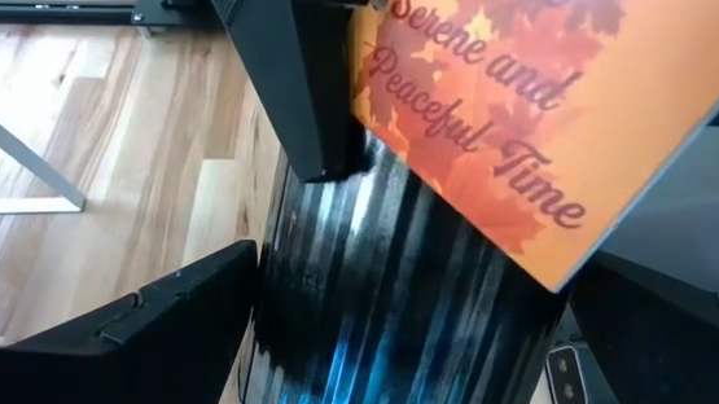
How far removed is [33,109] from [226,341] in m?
0.518

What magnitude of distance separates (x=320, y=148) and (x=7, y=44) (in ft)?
2.093

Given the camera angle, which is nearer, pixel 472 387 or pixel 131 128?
pixel 472 387

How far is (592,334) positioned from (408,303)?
46 millimetres

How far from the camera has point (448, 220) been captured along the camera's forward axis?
0.077 m

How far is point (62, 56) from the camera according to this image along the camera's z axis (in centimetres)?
50.7

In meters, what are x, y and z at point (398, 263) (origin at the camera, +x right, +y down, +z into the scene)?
(0.008, 0.012, 0.081)

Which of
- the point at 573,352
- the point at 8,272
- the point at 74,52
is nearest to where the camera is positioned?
the point at 573,352

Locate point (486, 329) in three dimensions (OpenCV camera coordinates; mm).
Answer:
(25, 25, 82)

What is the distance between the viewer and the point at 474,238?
0.077m

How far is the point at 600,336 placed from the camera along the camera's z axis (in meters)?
0.091

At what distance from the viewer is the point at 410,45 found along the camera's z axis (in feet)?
0.224

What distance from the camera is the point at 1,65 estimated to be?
498 mm

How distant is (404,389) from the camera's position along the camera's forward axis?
0.087 m

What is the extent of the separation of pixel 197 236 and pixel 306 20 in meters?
0.368

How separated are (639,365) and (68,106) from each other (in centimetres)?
56.1

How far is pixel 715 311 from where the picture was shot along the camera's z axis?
6.7cm

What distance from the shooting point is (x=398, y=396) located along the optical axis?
3.44 inches

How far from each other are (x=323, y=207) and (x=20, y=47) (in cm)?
61.7

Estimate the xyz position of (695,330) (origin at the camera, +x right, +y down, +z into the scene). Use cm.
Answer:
(5.5, 2.1, 6.7)

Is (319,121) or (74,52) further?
(74,52)

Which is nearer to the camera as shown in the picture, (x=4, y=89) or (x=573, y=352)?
(x=573, y=352)

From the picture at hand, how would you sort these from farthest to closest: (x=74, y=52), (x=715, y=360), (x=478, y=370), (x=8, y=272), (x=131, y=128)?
(x=74, y=52) > (x=131, y=128) > (x=8, y=272) > (x=478, y=370) > (x=715, y=360)
